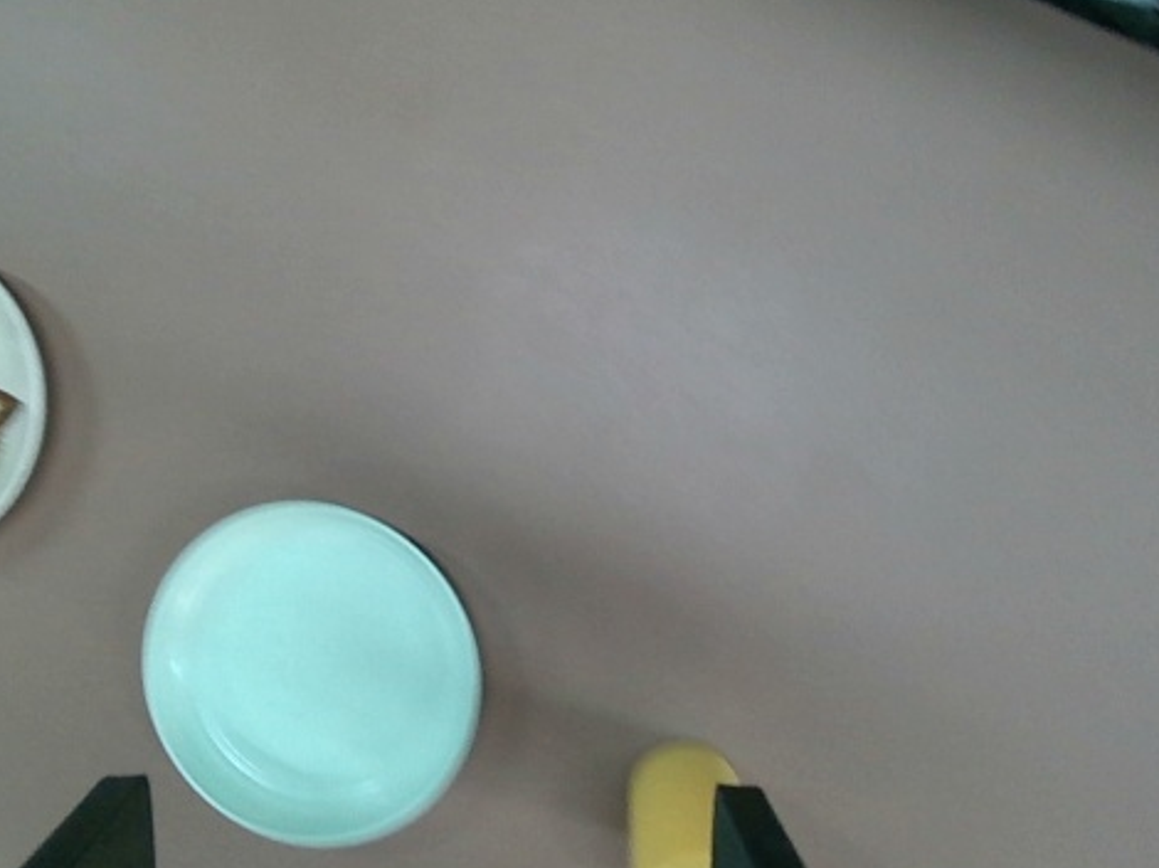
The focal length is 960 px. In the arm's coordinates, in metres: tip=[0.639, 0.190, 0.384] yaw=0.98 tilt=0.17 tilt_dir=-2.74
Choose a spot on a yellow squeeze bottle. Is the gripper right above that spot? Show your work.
Yellow squeeze bottle: pixel (676, 777)
Spot straight below the gripper: (574, 547)
Gap right in the image: about 0.055 m
Gap up in the image: about -0.116 m
Image right, in the arm's axes = (cos(yaw), sin(yaw)) = (cos(0.98), sin(0.98)) = (0.557, 0.830)
Image up, in the arm's axes = (-sin(yaw), cos(yaw)) = (-0.830, 0.557)
Move = gap right * image right + gap up * image up = 0.055 * (0.557, 0.830) + (-0.116) * (-0.830, 0.557) = (0.127, -0.019) m
Target = tip + move = (0.639, 0.190) + (0.127, -0.019) = (0.766, 0.171) m
Distance to move = sqrt(0.127^2 + (-0.019)^2) = 0.128 m
Lined up (within 0.02 m)? 0.128 >= 0.02, so no
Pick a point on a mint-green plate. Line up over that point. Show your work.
Mint-green plate: pixel (309, 647)
Spot straight below the gripper: (574, 547)
Gap right in the image: about -0.156 m
Gap up in the image: about -0.059 m
Image right, in the arm's axes = (cos(yaw), sin(yaw)) = (cos(0.98), sin(0.98)) = (0.557, 0.830)
Image up, in the arm's axes = (-sin(yaw), cos(yaw)) = (-0.830, 0.557)
Move = gap right * image right + gap up * image up = -0.156 * (0.557, 0.830) + (-0.059) * (-0.830, 0.557) = (-0.038, -0.162) m
Target = tip + move = (0.639, 0.190) + (-0.038, -0.162) = (0.601, 0.028) m
Distance to move = sqrt((-0.038)^2 + (-0.162)^2) = 0.166 m
Lined up before the move (within 0.02 m)? 0.166 >= 0.02, so no
